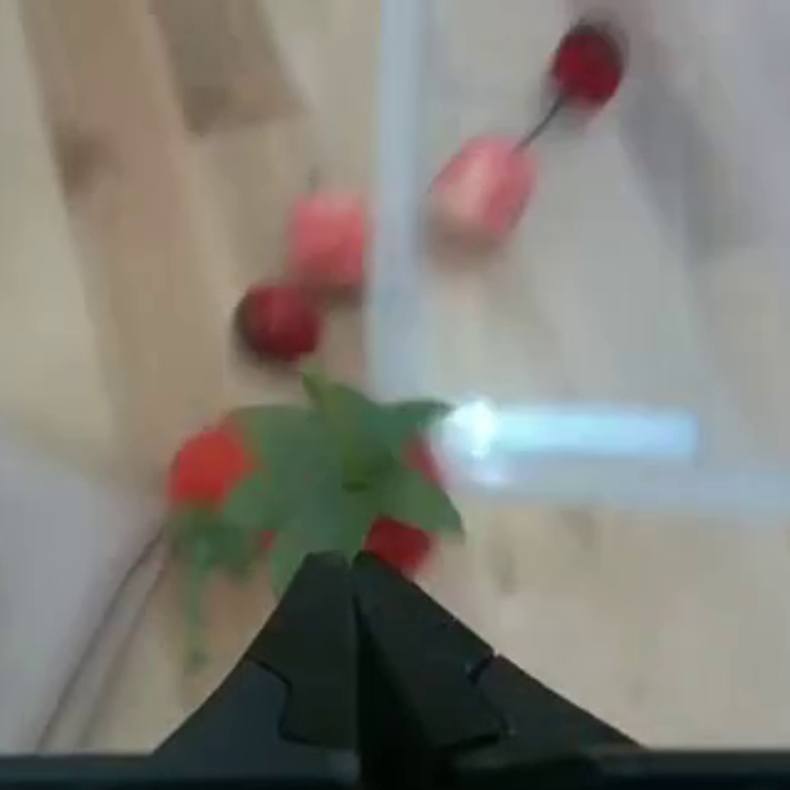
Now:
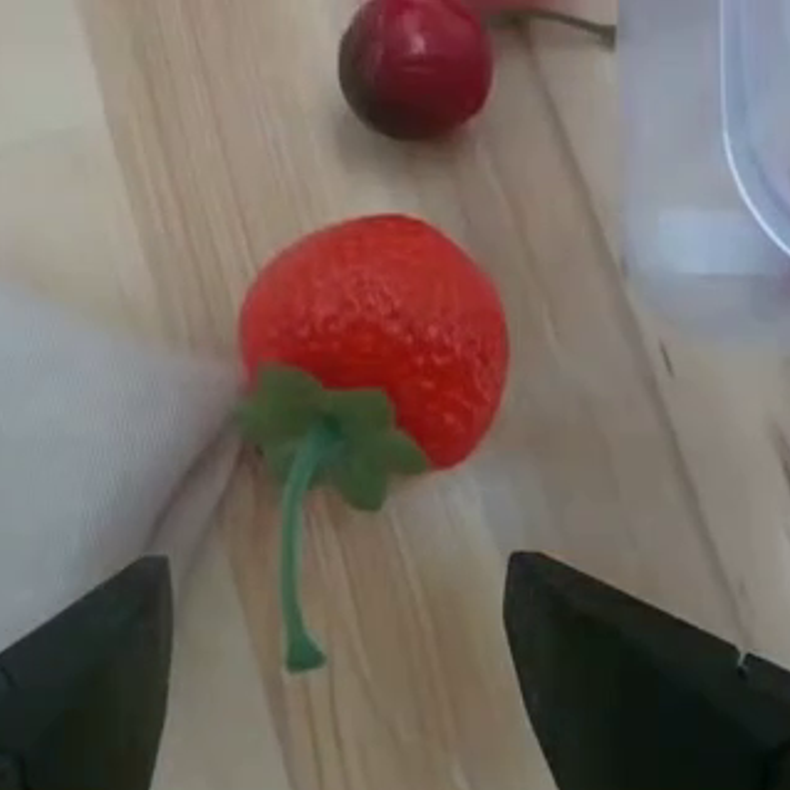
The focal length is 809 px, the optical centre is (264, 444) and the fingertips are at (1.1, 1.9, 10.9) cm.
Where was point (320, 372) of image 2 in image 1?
[207, 502]
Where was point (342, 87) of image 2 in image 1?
[236, 330]
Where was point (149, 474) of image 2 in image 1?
[111, 565]
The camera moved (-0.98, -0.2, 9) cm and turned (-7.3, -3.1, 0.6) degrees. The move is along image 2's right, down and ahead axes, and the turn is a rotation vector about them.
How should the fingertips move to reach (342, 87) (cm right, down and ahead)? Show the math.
Same point in image 1: (236, 330)
Lens distortion: small
Without the rotation = (236, 330) rotated by (7.3, 3.1, -0.6) degrees = (278, 222)
Shift in y = 222 − 87 = 135 px
Pixels from centre = 222 − 444 = -222 px
Depth = (focal length × move down − pixels from centre × move ahead) ÷ shift = (809 × (-0.2) − (-222) × 9) ÷ 135 = (-161.8 − (-1998)) ÷ 135 = 1836.2 ÷ 135 = 13.6 cm
Right of the camera = (x − centre x) × depth ÷ focal length = (342 − 264) × 13.6 ÷ 809 = 1.3 cm
Down from the camera = (y − centre y) × depth ÷ focal length = (87 − 444) × 13.6 ÷ 809 = -6.0 cm
From the fingertips = (right, down, depth) − fingertips = (1.3, -6.0, 13.6) − (1.1, 1.9, 10.9) = (0.2, -7.9, 2.7) cm
Would closing now pinch that exact spot? no
